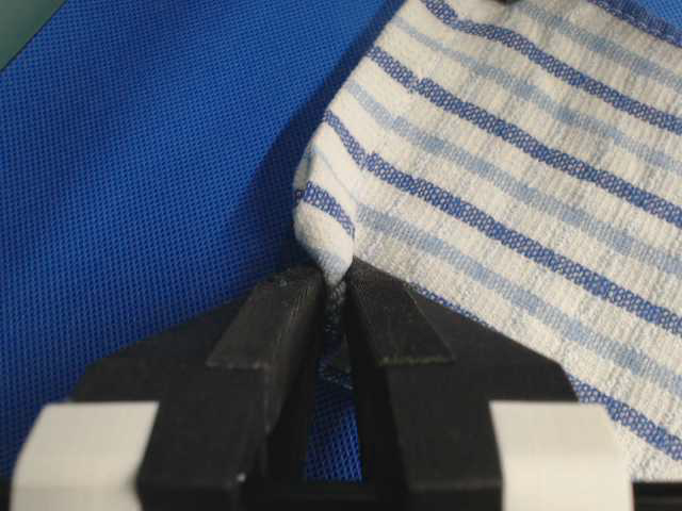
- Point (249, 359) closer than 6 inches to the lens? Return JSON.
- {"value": true}
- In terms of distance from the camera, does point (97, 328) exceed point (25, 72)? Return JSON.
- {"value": false}
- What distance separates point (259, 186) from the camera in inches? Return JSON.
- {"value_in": 6.5}
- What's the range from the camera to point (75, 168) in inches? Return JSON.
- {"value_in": 6.6}
